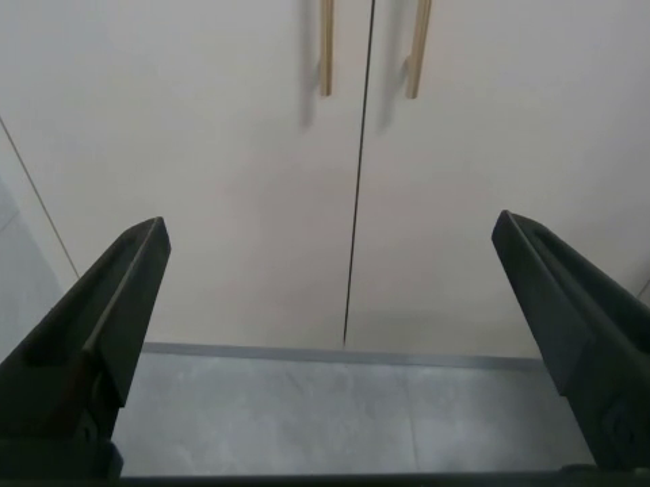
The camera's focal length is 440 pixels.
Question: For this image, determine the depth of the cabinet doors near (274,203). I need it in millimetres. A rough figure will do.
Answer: 550 millimeters.

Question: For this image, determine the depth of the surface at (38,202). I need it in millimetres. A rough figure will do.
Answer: 539 millimeters.

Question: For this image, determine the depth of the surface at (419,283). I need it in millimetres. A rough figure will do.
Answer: 658 millimeters.

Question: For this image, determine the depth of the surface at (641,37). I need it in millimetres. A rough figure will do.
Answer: 421 millimeters.

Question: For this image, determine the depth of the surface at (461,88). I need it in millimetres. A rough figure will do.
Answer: 451 millimeters.

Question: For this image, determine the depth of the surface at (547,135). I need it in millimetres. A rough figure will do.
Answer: 490 millimeters.

